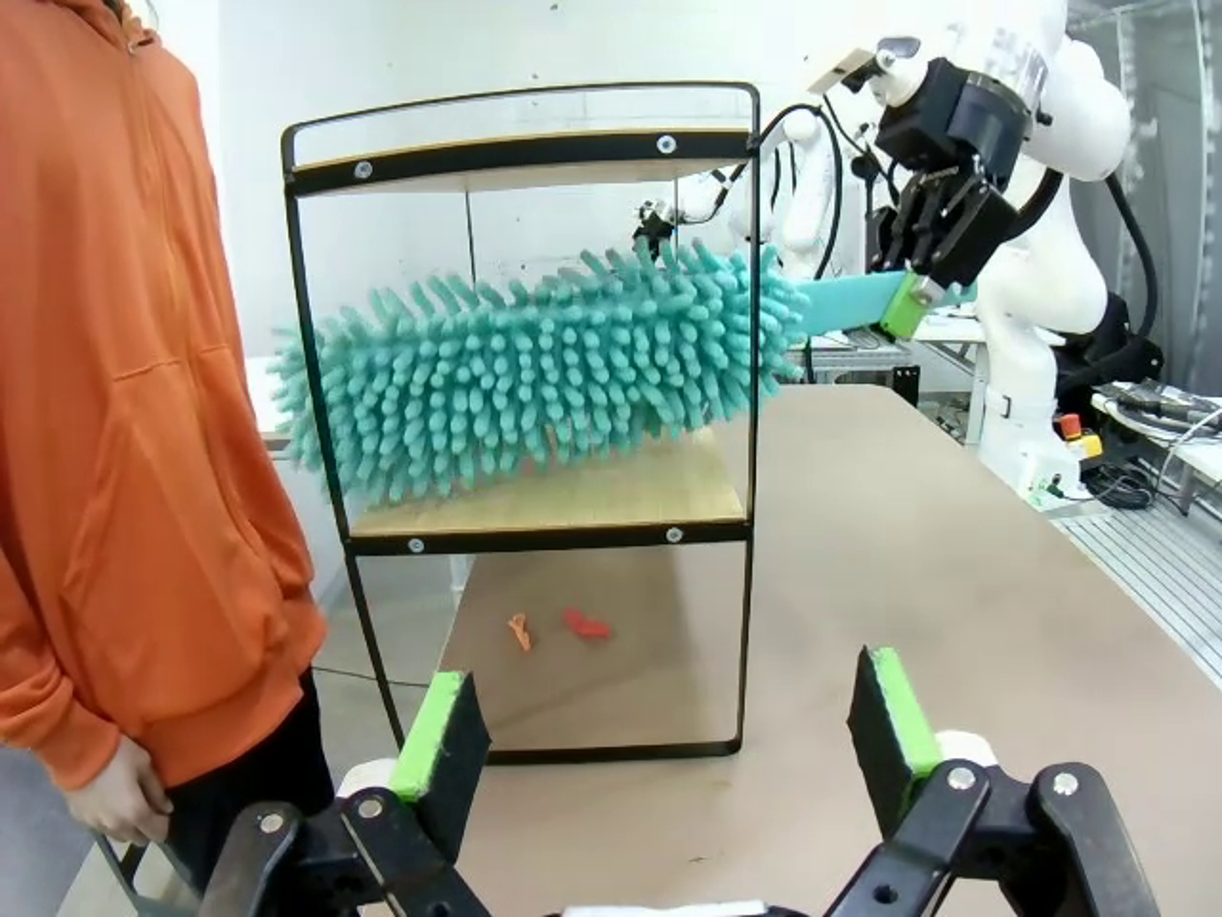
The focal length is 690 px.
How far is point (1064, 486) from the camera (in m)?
0.93
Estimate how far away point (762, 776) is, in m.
0.38
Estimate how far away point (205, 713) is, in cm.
42.3
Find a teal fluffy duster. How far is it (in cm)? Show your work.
Pixel: (464, 383)
Edge pixels: (328, 404), (750, 335)
Apparent span = sqrt((750 - 328)^2 + (404 - 335)^2) = 428 px
Actual span ≈ 20.3 cm
Distance = focal length * actual span / apparent span = 690 * 20.3 / 428 = 32.7 cm
